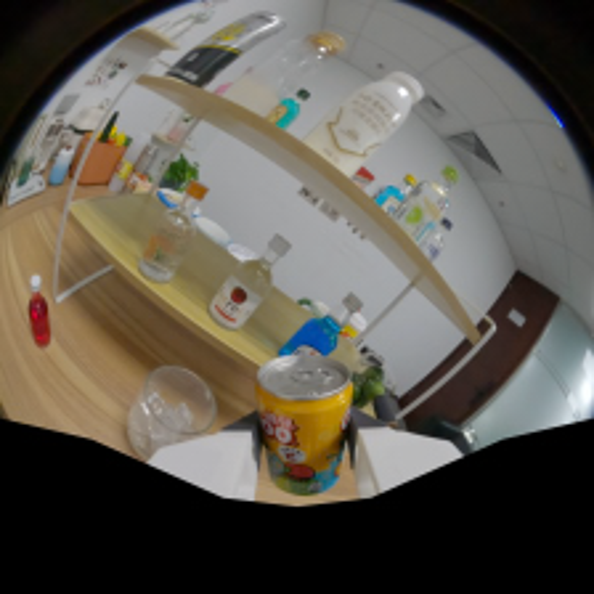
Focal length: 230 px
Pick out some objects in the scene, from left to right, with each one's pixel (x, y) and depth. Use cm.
- clear glass bottle: [165, 247], 17.1 cm
- clear drinking glass: [173, 404], 19.7 cm
- green potted plant: [178, 171], 108.1 cm
- clear glass bottle: [247, 285], 19.4 cm
- blue bottle: [316, 335], 21.7 cm
- white bottle: [351, 133], 13.9 cm
- clear glass bottle: [433, 197], 16.0 cm

